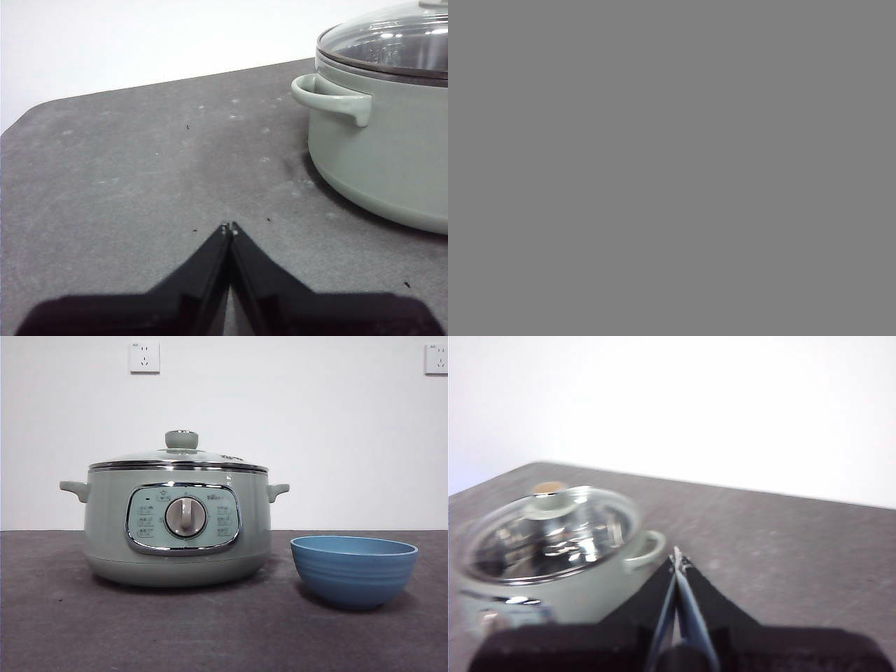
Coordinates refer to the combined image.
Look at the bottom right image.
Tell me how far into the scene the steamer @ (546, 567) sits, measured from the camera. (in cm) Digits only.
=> 49
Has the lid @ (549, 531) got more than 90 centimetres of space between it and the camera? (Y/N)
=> N
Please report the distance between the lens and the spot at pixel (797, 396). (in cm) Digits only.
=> 69
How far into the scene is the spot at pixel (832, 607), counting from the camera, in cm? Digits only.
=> 46
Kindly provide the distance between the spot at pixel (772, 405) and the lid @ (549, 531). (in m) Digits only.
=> 0.54
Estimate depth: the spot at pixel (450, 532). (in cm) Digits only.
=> 70
